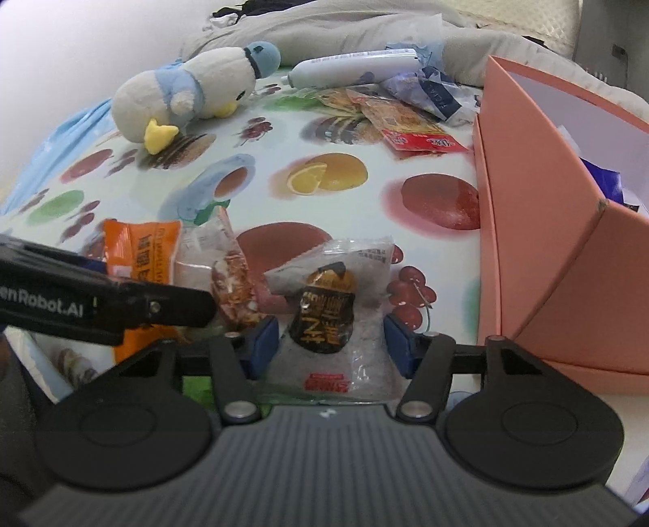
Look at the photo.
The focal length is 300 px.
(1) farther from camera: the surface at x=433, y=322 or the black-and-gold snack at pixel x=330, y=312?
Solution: The surface at x=433, y=322
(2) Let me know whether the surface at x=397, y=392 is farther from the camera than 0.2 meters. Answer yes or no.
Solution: No
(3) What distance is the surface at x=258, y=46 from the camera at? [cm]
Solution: 36.7 centimeters
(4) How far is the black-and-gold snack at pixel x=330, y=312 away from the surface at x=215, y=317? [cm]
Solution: 6.1 centimeters
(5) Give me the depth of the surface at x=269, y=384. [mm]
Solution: 120 millimeters
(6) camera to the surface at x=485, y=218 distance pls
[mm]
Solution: 212 millimeters
